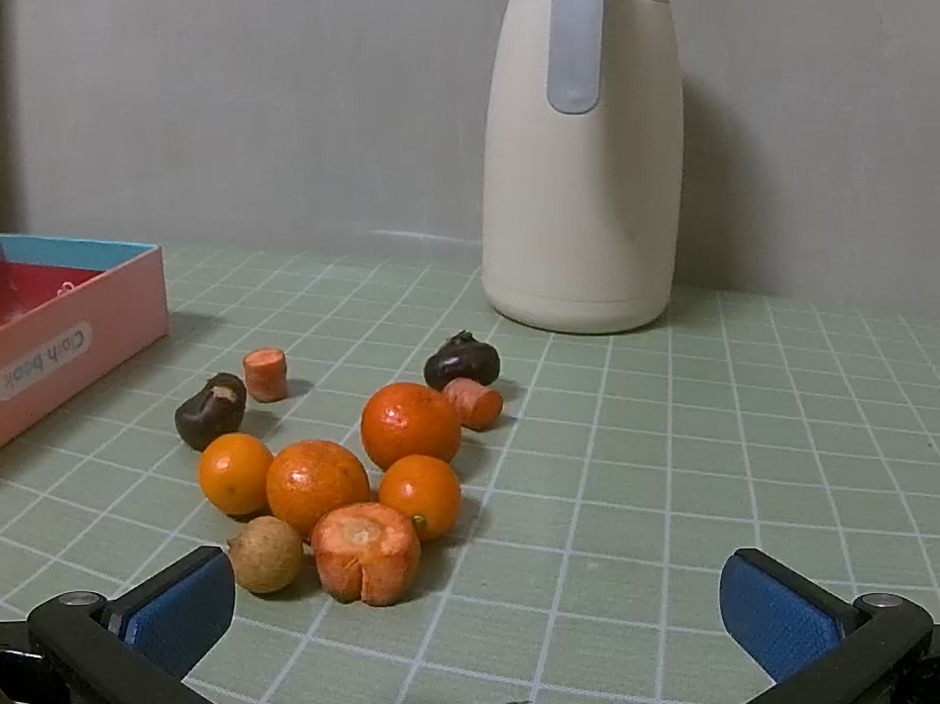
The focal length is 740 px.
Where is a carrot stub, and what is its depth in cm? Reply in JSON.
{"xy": [367, 552], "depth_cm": 23.5}
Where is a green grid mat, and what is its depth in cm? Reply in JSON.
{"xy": [779, 485], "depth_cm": 30.8}
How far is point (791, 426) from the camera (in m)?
0.357
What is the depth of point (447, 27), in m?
0.551
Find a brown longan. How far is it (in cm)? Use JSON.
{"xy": [265, 554], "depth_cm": 23.2}
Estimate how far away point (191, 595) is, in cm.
10.7
